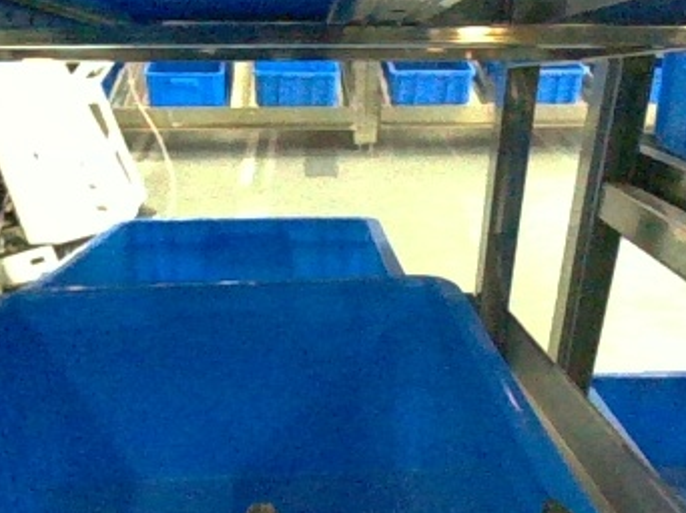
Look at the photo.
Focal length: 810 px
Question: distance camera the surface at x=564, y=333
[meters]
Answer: 1.012 m

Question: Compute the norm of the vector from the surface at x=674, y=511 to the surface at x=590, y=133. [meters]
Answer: 0.500 m

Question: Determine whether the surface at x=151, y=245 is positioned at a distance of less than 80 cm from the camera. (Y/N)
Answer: N

